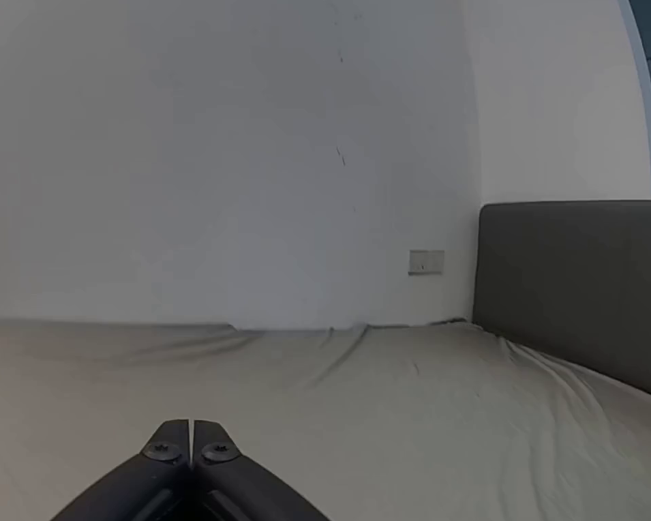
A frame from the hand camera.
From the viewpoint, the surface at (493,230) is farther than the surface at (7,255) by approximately 1.6 feet.
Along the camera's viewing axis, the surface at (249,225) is 4.5 feet out.
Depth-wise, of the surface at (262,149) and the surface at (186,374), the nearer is the surface at (186,374).
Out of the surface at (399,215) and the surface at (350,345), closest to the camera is the surface at (350,345).
